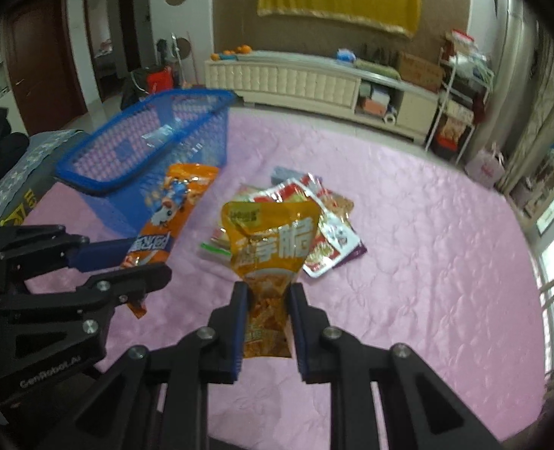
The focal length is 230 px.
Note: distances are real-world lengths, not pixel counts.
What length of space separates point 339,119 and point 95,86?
2851 mm

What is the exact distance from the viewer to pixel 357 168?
408 millimetres

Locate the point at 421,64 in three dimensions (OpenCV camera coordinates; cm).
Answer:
(95.5, -104.5, 101.9)

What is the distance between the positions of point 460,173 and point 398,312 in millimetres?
1616

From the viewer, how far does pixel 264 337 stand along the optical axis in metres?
0.102

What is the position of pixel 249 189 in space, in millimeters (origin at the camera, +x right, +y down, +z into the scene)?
(-41, -54, 348)

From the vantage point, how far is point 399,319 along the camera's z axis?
8.98 inches

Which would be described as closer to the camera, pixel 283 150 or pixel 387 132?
pixel 283 150

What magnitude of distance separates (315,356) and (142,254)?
115 mm

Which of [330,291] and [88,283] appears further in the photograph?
[330,291]

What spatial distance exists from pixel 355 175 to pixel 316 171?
0.236 feet

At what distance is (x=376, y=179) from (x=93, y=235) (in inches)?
19.20

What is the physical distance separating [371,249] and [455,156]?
1661 mm

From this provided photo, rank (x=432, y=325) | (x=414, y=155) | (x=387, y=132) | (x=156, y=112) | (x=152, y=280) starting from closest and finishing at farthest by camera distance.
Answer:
(x=152, y=280) < (x=432, y=325) < (x=156, y=112) < (x=414, y=155) < (x=387, y=132)

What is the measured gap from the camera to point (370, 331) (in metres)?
0.220

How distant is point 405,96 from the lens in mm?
1187

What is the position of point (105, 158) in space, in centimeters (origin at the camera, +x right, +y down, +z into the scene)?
(-25.9, -10.4, 27.2)

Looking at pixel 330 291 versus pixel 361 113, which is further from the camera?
pixel 361 113

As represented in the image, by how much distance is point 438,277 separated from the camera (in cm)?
26.4

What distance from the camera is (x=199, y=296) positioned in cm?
23.7

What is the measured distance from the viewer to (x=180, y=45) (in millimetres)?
1478

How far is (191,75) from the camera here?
1.713m

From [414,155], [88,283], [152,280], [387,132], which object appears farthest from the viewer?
[387,132]
